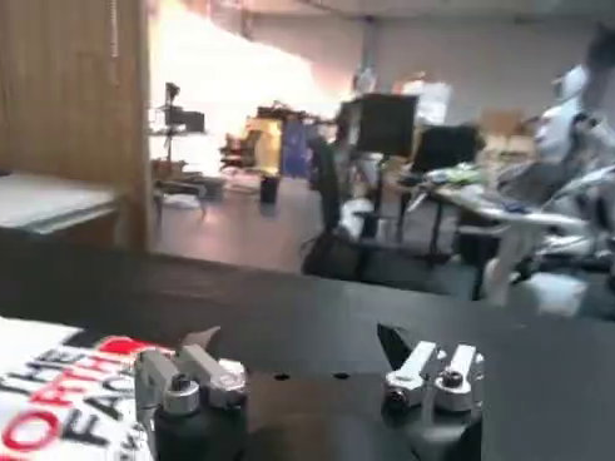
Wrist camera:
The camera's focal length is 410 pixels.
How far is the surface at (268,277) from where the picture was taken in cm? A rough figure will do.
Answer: 65 cm.
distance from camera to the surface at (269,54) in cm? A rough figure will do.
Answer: 582 cm.
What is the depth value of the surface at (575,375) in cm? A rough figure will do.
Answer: 46 cm.
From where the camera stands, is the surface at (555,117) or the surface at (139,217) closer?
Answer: The surface at (139,217).
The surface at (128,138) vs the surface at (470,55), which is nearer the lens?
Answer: The surface at (128,138).
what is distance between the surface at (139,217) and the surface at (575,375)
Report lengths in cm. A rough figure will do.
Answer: 122 cm.
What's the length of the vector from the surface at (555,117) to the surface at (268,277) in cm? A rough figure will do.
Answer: 282 cm.
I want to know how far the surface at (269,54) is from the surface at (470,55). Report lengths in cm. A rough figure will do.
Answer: 272 cm.
